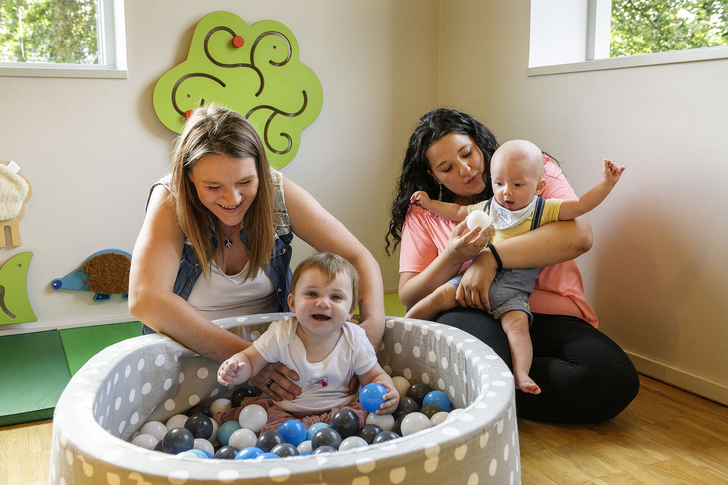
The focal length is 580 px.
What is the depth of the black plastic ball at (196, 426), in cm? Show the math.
Edge pixels: (183, 427), (213, 426)
True size ≈ 7.2 cm
Size in the image = √((213 − 183)² + (427 − 426)²) = 30 px
Distance = focal length × true size / size in the image = 580 × 7.2 / 30 = 139.2 cm
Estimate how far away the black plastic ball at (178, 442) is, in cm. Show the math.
Edge pixels: (162, 442), (194, 442)
True size ≈ 7.1 cm
Size in the image = 194 − 162 = 32 px
Distance = focal length × true size / size in the image = 580 × 7.1 / 32 = 128.7 cm
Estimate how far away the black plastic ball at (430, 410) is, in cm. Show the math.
Edge pixels: (419, 412), (444, 410)
True size ≈ 6.2 cm
Size in the image = √((444 − 419)² + (412 − 410)²) = 25 px
Distance = focal length × true size / size in the image = 580 × 6.2 / 25 = 143.8 cm
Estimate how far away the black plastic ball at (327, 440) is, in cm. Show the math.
Edge pixels: (311, 440), (342, 439)
True size ≈ 6.7 cm
Size in the image = √((342 − 311)² + (440 − 439)²) = 31 px
Distance = focal length × true size / size in the image = 580 × 6.7 / 31 = 125.4 cm
